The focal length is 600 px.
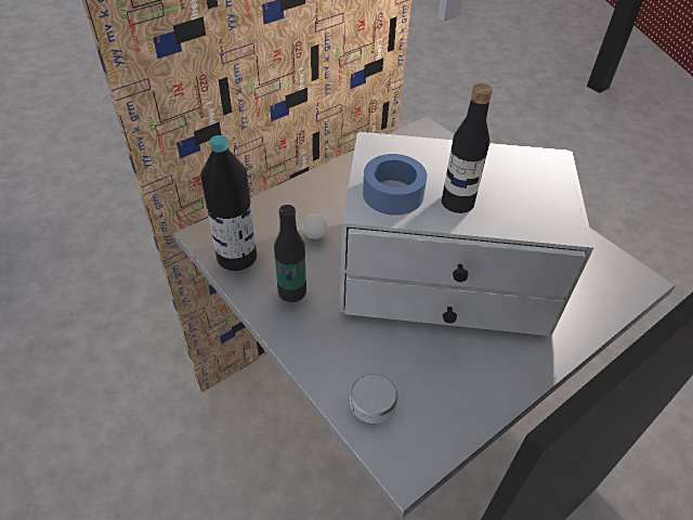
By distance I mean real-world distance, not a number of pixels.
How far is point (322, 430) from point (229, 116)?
108.6cm

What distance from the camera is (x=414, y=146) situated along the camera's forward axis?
1.19 metres

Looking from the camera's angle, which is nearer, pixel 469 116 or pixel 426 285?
pixel 469 116

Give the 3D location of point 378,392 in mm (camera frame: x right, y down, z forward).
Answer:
(57, 235, 1065)

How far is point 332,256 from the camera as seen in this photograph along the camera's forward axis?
1332 millimetres

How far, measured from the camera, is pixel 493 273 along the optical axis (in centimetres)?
107.5

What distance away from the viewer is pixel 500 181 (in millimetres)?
1128

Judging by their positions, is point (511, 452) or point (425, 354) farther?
point (511, 452)

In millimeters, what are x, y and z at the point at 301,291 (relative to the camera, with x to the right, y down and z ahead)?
(-92, 65, 1230)

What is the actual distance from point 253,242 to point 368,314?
293mm

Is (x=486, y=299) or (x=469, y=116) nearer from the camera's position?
(x=469, y=116)

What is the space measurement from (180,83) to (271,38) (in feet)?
0.78

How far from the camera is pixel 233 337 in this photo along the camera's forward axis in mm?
1988

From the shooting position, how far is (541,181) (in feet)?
3.71

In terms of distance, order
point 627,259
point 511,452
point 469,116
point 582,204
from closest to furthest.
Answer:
point 469,116, point 582,204, point 627,259, point 511,452

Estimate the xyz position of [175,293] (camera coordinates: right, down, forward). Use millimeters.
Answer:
(-476, 92, 1679)

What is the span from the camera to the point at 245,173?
1.15 m

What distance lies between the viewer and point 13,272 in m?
2.41

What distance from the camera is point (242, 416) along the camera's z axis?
201.6cm

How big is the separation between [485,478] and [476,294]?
101.5 centimetres

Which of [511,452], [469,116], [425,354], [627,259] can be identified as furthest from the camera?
[511,452]

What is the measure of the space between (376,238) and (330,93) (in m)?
0.68

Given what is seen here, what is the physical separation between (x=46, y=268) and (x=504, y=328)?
197.4cm
